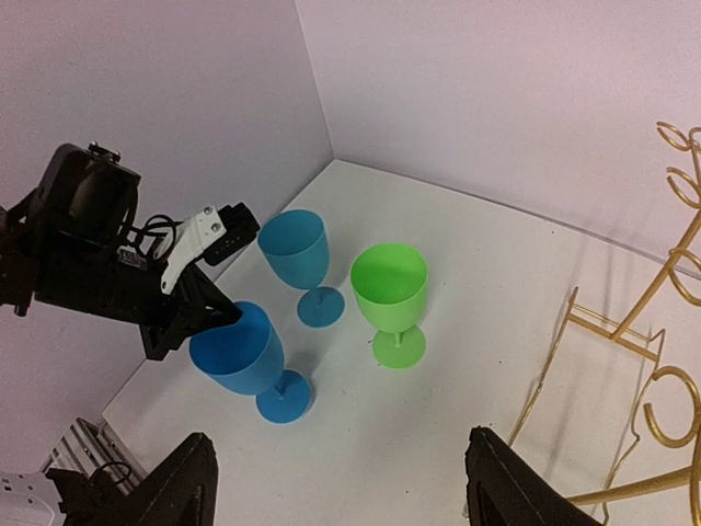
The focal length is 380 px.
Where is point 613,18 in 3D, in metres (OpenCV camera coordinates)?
(0.348, -0.315, 0.324)

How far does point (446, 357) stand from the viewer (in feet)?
1.598

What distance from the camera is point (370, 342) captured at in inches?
20.64

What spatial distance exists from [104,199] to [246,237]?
118mm

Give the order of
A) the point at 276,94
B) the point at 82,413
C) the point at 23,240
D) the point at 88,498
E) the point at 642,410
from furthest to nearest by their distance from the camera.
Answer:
the point at 276,94
the point at 82,413
the point at 642,410
the point at 88,498
the point at 23,240

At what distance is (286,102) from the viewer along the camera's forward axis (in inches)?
26.10

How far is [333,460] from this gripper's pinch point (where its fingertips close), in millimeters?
384

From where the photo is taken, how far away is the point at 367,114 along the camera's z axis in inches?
27.51

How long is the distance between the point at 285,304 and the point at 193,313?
1.012ft

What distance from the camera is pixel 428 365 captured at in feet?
1.591

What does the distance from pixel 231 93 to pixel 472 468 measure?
61.1 centimetres

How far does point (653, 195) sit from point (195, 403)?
0.787 meters

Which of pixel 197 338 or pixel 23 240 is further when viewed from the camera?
pixel 197 338

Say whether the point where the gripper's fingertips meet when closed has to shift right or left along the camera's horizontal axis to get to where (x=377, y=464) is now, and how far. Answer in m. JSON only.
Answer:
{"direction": "right", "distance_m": 0.042}

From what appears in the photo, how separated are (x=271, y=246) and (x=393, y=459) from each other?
30.9 cm

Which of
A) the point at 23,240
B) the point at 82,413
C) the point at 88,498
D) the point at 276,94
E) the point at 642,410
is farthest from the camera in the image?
the point at 276,94

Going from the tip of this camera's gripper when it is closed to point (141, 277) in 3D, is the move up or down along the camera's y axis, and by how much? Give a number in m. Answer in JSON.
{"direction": "up", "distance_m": 0.041}

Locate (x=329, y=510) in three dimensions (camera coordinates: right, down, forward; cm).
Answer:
(-1.7, 29.5, 38.5)

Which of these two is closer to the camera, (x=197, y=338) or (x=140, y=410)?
(x=197, y=338)

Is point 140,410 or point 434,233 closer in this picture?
point 140,410

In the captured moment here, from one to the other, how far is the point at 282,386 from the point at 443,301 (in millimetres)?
261

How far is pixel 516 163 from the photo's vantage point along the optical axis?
59.0cm

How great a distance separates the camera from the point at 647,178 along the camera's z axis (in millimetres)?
445

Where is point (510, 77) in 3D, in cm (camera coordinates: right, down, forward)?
(25.4, -28.1, 48.4)

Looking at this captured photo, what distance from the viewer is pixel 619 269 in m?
0.507

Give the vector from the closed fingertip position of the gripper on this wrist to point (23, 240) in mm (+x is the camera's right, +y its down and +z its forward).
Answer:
(-231, -69, 111)

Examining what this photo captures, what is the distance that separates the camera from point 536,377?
1.441 ft
